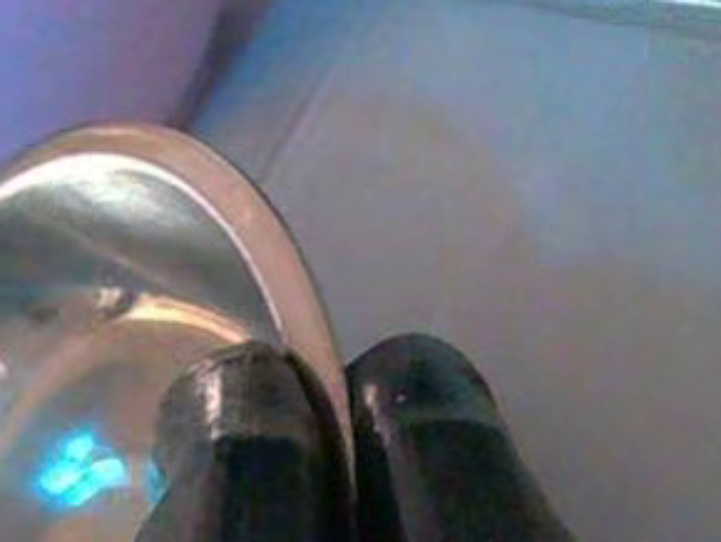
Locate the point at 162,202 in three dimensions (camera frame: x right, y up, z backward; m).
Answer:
(-0.028, 0.010, -0.139)

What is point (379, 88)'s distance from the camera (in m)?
0.180

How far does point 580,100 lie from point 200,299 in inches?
2.53

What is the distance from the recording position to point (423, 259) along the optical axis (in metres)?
0.149

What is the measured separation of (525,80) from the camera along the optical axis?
0.156 meters

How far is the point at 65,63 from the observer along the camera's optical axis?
0.180 meters

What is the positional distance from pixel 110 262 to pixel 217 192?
0.177 feet

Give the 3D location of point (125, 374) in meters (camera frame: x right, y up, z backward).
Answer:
(-0.041, -0.018, -0.170)

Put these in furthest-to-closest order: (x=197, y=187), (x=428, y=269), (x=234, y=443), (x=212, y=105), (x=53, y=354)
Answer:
(x=212, y=105)
(x=53, y=354)
(x=428, y=269)
(x=197, y=187)
(x=234, y=443)

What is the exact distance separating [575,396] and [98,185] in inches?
3.04

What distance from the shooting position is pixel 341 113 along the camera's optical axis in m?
0.183

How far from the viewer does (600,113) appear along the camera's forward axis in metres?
0.142

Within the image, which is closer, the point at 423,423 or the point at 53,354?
the point at 423,423

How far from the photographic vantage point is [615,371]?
0.118m

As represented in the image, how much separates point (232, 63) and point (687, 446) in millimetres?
146

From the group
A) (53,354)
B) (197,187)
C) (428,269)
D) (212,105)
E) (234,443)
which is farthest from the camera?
(212,105)

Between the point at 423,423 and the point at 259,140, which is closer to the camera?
the point at 423,423

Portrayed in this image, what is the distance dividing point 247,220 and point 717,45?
0.212 ft

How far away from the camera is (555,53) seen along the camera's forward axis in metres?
0.154

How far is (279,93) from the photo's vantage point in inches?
7.94

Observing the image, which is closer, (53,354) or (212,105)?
(53,354)

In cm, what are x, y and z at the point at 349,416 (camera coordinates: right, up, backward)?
(-0.1, -1.3, -8.7)

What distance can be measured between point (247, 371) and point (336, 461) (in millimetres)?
11
